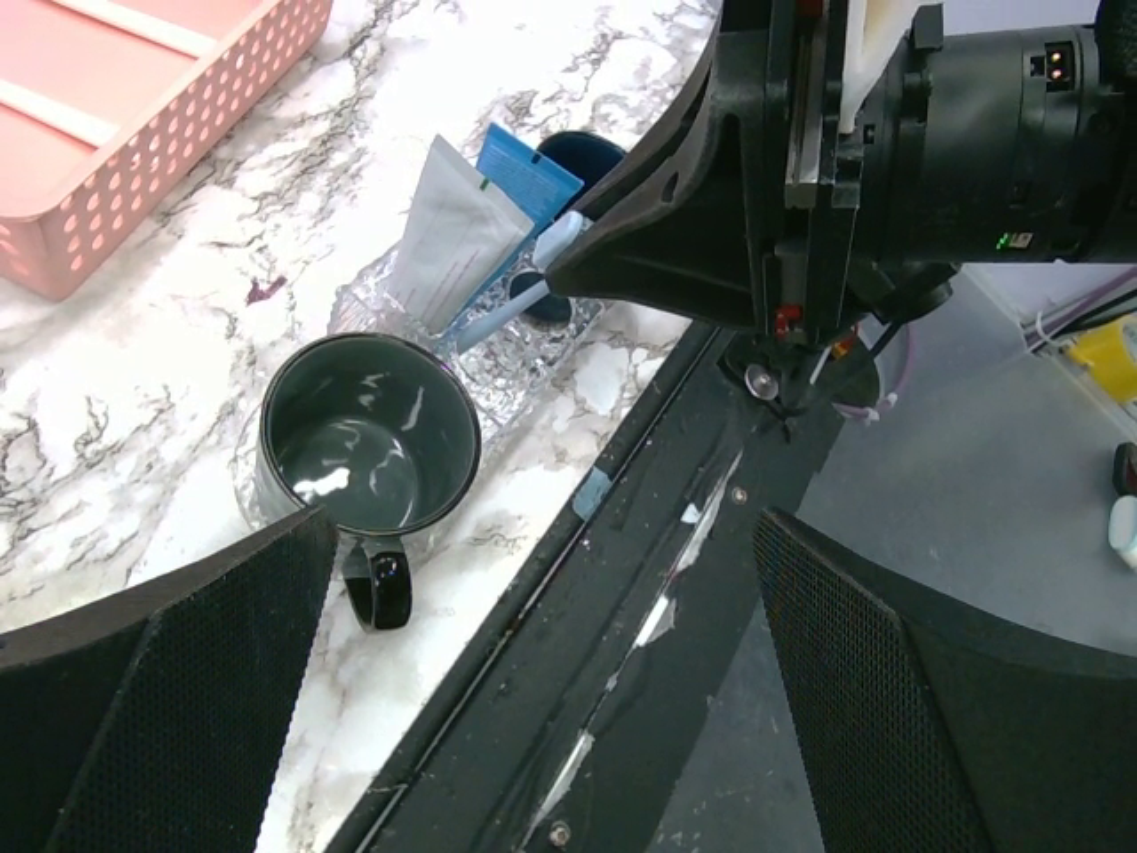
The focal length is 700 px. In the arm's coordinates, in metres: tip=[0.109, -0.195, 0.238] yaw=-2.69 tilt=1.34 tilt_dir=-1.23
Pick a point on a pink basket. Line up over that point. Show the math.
Pink basket: pixel (119, 93)
Spot straight below the gripper: (353, 659)
Error right in the picture ~ -0.169 m
Error up in the picture ~ 0.290 m
Picture right, in the arm's axes = (cos(yaw), sin(yaw)) = (cos(-2.69), sin(-2.69)) = (-0.900, -0.436)
Picture up, in the arm's axes = (-sin(yaw), cos(yaw)) = (0.436, -0.900)
Move = error right * picture right + error up * picture up = -0.169 * (-0.900, -0.436) + 0.290 * (0.436, -0.900) = (0.279, -0.187) m
Goal = tip + move = (0.109, -0.195) + (0.279, -0.187) = (0.388, -0.382) m
Distance to move = sqrt(0.279**2 + (-0.187)**2) = 0.336 m
Lined up to begin with (within 0.02 m)? 0.336 >= 0.02, so no
